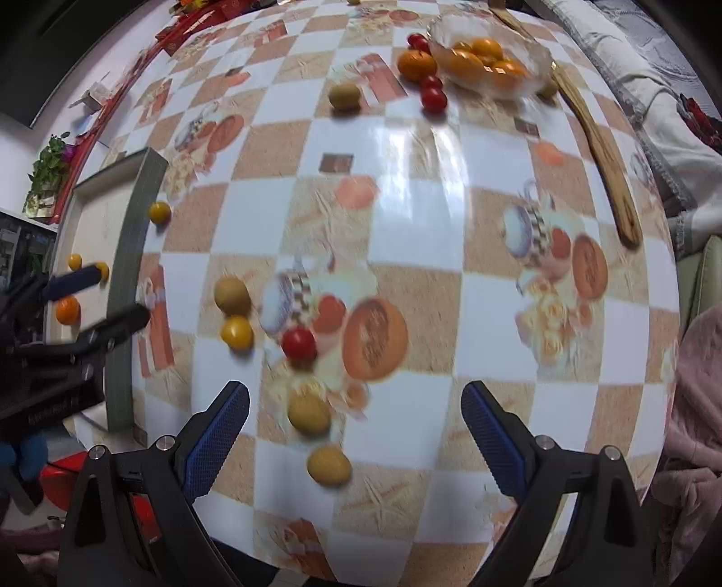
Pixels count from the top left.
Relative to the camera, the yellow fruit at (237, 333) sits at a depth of 0.17 meters.
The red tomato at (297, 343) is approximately 0.02 meters in width.
